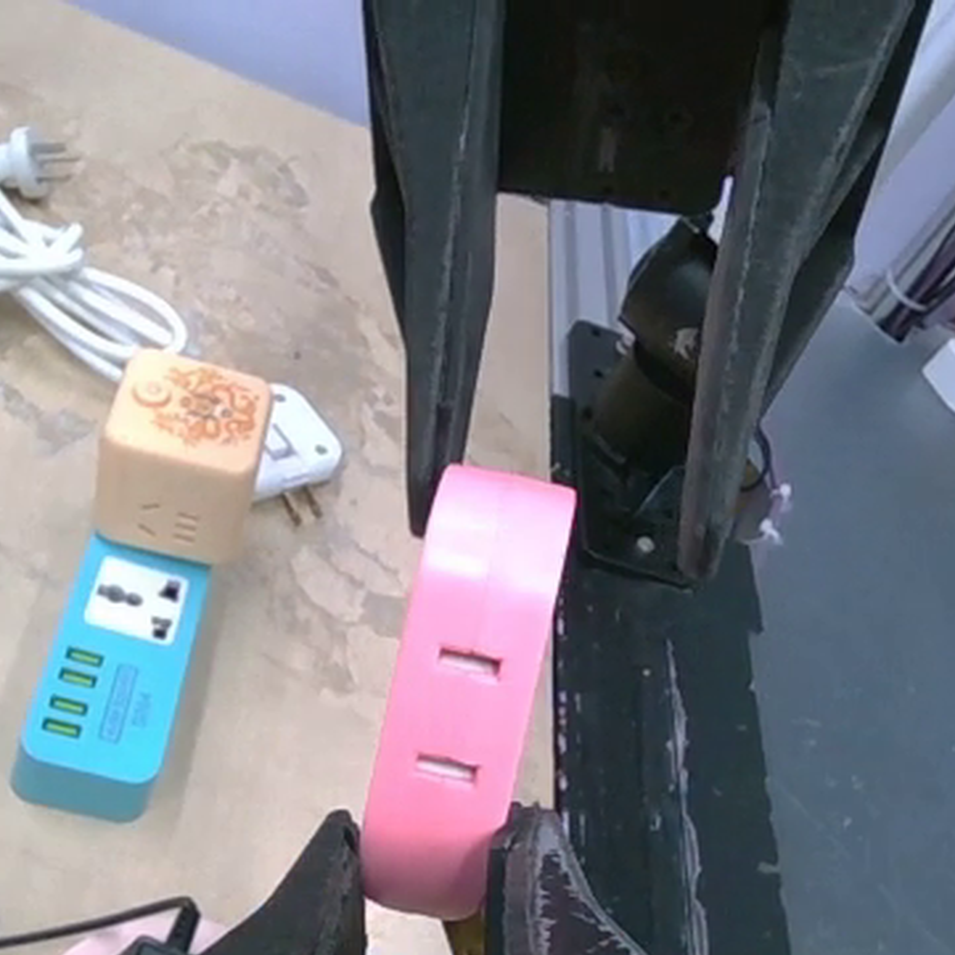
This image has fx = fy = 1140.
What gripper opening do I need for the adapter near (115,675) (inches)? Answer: 1.9 inches
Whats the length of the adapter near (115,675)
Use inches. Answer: 4.2 inches
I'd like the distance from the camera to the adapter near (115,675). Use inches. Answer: 16.4 inches
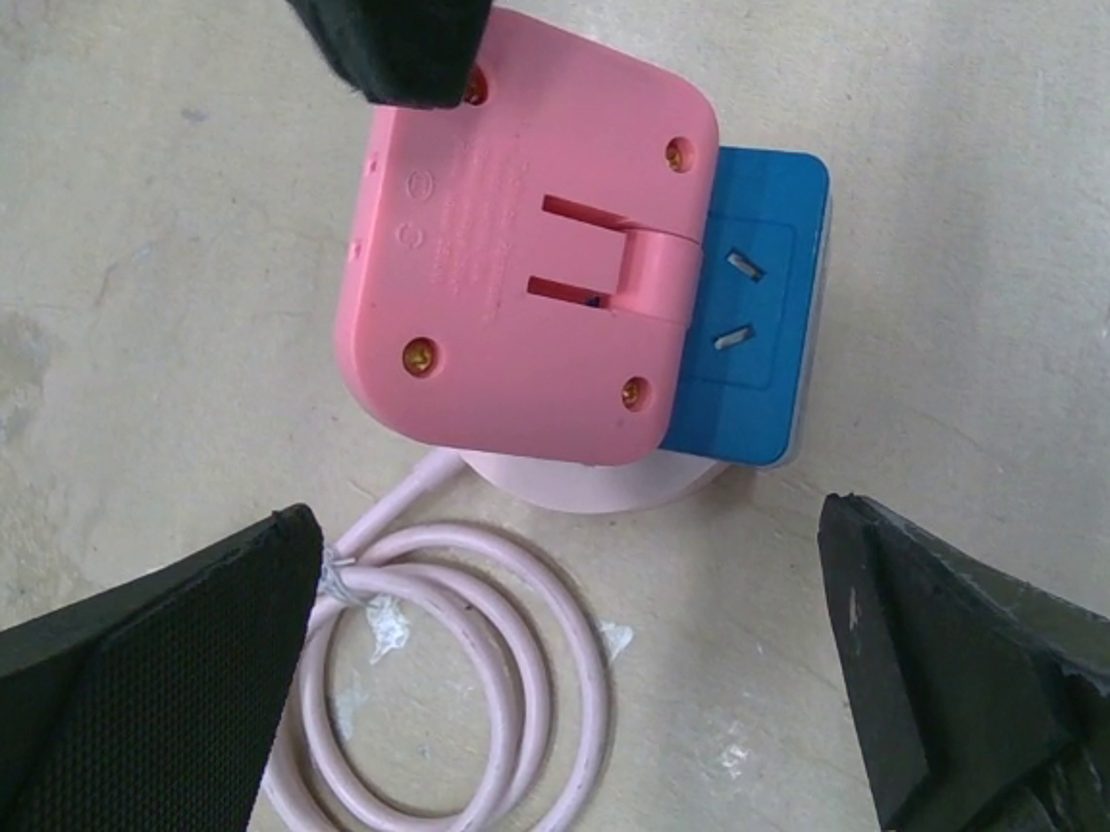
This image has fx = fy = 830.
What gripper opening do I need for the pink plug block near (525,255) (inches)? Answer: 2.2 inches
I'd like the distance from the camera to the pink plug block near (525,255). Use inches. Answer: 4.9 inches
